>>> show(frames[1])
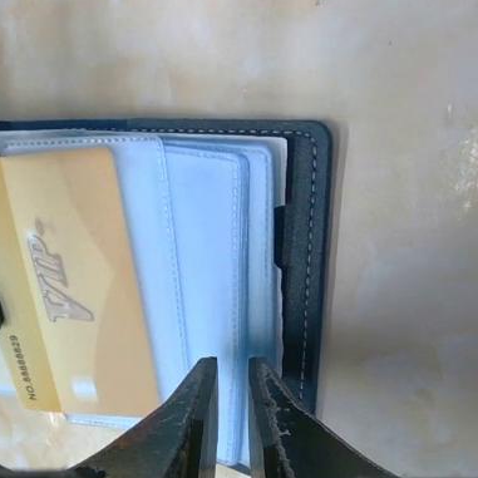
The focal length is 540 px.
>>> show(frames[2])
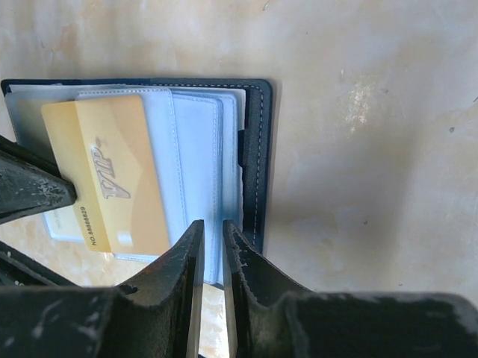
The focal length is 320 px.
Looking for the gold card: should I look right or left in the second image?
left
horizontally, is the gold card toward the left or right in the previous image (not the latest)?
left
